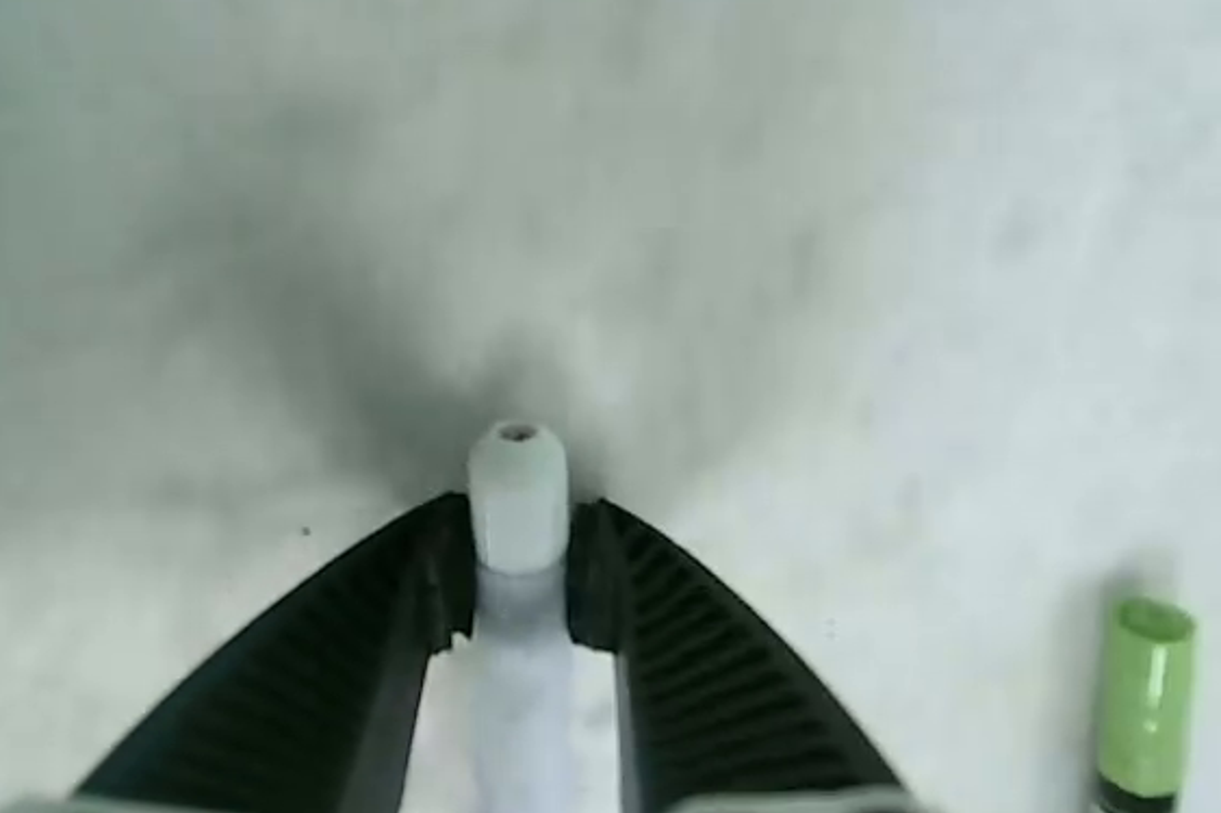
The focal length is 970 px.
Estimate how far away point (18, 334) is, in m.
0.130
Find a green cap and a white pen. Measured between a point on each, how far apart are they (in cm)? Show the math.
Green cap: pixel (1144, 714), depth ≈ 15.3 cm
White pen: pixel (519, 478), depth ≈ 12.3 cm
Gap in the image plane ≈ 10.4 cm
Depth gap = 15.3 − 12.3 = 3.0 cm
Straight-line distance = √(gap in the image plane² + depth gap²) = √(10.4² + 3.0²) = 10.8 cm
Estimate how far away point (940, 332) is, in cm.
13.4
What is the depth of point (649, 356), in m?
0.135
